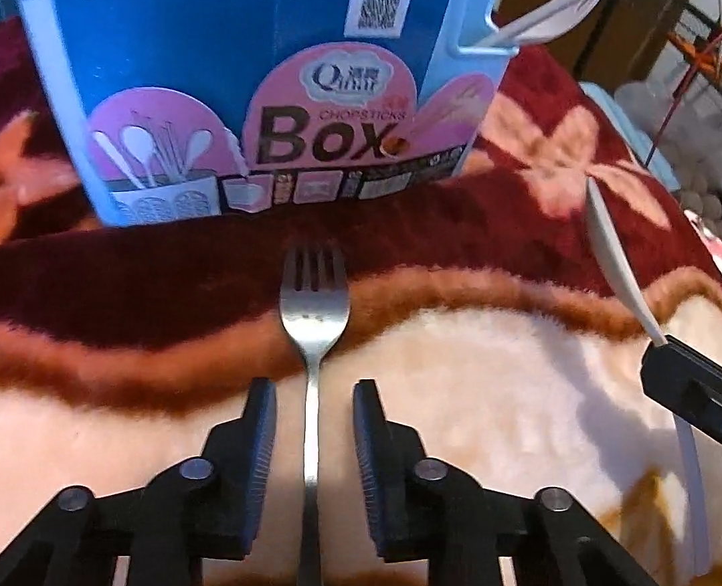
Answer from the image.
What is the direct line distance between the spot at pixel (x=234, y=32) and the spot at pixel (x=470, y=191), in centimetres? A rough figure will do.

14 cm

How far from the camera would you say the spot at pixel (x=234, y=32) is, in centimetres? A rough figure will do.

10 cm

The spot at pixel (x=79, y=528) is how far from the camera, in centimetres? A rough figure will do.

5 cm

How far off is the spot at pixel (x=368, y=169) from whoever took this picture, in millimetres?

166 mm

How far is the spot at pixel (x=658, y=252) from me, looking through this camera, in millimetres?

220 mm

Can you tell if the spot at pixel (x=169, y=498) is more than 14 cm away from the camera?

no

